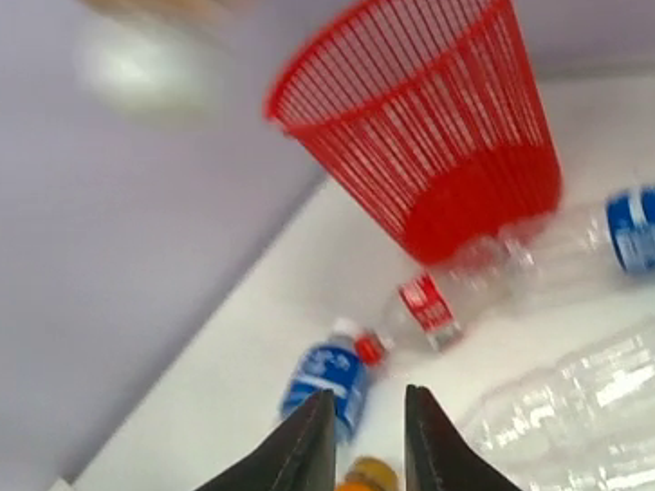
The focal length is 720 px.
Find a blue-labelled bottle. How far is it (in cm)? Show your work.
Location: (329, 367)
Edge pixels: (299, 361), (367, 395)
Size in the image = sqrt((367 - 299)^2 + (395 - 361)^2) = 76 px
Physical size: about 6.7 cm
Distance from the camera = focal length * physical size / size in the image = 720 * 6.7 / 76 = 63.5 cm
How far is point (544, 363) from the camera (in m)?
0.569
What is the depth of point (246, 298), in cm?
88.9
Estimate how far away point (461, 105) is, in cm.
56.2
